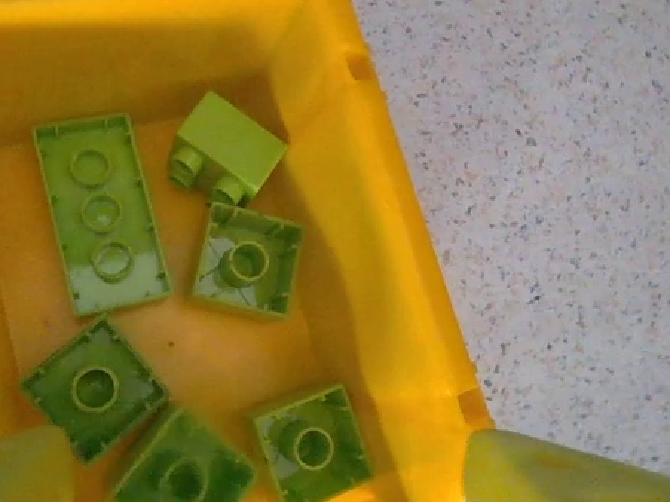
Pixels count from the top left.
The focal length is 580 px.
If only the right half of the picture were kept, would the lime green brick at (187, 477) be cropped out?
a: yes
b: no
a

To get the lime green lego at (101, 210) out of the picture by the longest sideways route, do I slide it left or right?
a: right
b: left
a

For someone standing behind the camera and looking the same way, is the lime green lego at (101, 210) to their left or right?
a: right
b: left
b

